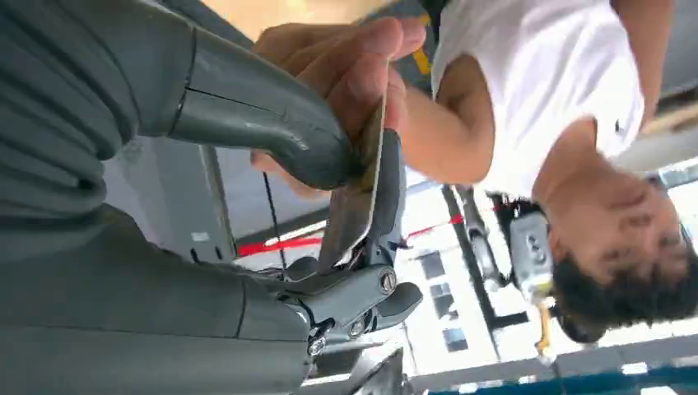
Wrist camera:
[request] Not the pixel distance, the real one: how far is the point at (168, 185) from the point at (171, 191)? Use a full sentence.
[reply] The distance separating the point at (168, 185) and the point at (171, 191) is roughly 2.3 centimeters.
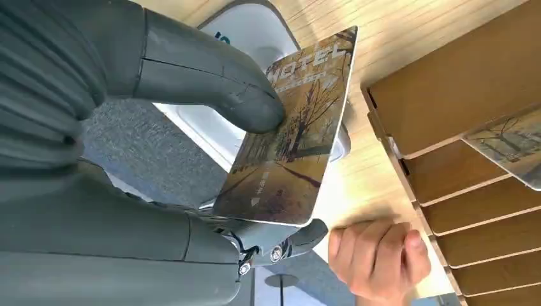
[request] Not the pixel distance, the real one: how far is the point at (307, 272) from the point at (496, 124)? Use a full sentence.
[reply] The distance separating the point at (307, 272) and the point at (496, 124) is roughly 250.7 centimeters.
